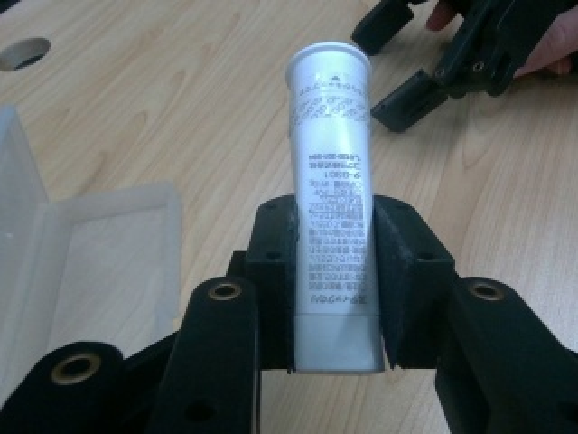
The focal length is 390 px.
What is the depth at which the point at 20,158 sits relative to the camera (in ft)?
0.583

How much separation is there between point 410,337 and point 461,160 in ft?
0.573

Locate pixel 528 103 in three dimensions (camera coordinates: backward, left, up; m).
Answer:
(-0.241, -0.150, 0.071)

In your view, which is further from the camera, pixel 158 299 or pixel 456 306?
pixel 158 299

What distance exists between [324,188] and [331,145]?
12mm

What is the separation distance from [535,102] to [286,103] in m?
0.159

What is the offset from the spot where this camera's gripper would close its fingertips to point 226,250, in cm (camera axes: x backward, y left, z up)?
(-9.9, 4.6, -1.2)

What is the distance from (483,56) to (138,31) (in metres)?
0.290

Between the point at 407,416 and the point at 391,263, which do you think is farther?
the point at 407,416

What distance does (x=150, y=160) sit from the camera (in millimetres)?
256

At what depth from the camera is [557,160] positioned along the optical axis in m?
0.215

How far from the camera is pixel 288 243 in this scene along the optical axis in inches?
3.18

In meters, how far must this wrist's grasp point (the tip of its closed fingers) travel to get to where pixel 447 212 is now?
0.119

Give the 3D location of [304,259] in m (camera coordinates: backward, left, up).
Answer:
(-0.091, -0.004, -0.010)

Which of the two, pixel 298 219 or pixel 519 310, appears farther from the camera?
pixel 298 219

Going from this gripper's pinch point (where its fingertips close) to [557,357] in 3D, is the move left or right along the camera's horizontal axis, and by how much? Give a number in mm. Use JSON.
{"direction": "right", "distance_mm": 26}

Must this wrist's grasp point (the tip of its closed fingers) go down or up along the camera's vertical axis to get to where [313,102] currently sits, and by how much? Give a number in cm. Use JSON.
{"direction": "up", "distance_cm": 3.8}

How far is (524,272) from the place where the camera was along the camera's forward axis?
0.184 meters

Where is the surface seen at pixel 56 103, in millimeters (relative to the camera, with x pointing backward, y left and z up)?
(-303, 180, 88)

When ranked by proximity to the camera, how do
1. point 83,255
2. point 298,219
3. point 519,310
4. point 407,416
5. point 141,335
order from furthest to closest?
point 83,255
point 141,335
point 407,416
point 298,219
point 519,310

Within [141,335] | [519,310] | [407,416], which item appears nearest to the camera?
[519,310]

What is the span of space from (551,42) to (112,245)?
0.259 m

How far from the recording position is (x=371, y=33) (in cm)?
27.4

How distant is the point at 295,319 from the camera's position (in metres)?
0.085

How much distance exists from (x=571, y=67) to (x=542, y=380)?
26.3 centimetres

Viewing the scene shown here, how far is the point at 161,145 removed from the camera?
263 mm

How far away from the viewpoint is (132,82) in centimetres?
30.5
